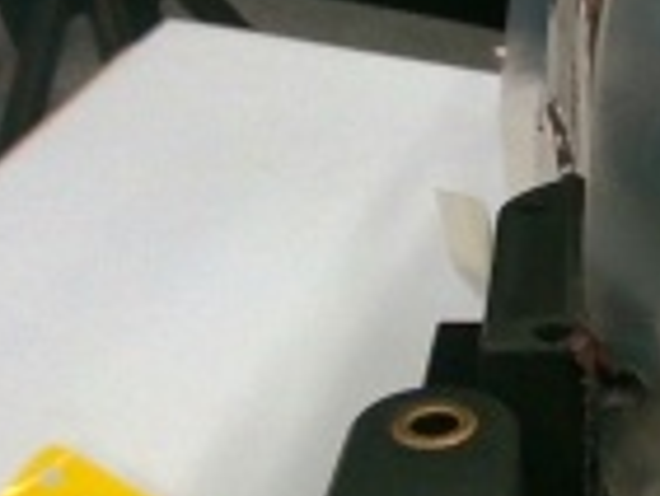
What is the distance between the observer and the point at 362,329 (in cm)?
45.0

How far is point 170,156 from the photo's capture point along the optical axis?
561mm

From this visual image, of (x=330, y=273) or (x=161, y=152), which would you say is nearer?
(x=330, y=273)

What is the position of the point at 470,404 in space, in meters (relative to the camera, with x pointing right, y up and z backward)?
(0.010, -0.012, -0.074)

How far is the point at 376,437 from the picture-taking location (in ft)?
0.238

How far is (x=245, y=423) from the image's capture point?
42.2 cm

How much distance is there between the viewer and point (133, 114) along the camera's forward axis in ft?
1.942

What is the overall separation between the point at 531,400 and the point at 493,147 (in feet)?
1.529

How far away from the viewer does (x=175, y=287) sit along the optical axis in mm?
486

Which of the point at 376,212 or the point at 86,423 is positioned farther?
the point at 376,212

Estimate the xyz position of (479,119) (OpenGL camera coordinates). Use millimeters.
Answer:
(82, 71, -555)

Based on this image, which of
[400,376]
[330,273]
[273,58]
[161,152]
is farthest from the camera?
[273,58]

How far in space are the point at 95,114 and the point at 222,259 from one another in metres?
0.147

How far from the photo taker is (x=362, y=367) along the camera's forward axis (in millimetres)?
433

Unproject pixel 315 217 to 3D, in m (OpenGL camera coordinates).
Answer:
(-0.005, 0.015, -0.509)

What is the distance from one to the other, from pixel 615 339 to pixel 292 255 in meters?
0.417

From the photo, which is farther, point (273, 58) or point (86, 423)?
point (273, 58)

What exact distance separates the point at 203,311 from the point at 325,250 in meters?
0.062

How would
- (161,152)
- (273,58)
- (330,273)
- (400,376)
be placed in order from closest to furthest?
(400,376) → (330,273) → (161,152) → (273,58)

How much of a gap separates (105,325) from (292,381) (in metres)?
0.092

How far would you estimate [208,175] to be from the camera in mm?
544

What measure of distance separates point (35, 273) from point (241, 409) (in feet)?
0.442

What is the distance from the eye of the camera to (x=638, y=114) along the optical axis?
0.068 meters
